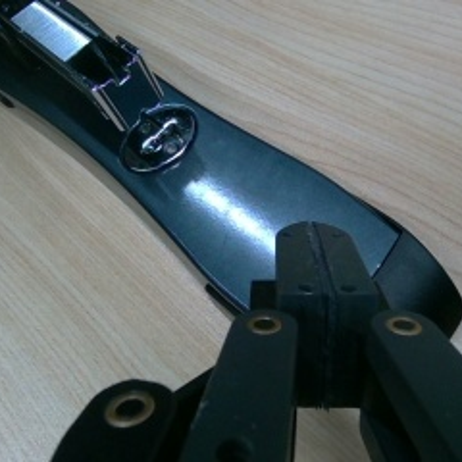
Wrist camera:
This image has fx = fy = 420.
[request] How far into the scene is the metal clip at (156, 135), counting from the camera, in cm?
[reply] That's 13.9cm.
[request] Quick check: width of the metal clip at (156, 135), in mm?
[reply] 19mm, roughly.
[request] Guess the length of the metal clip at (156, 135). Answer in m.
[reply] My estimate is 0.028m.
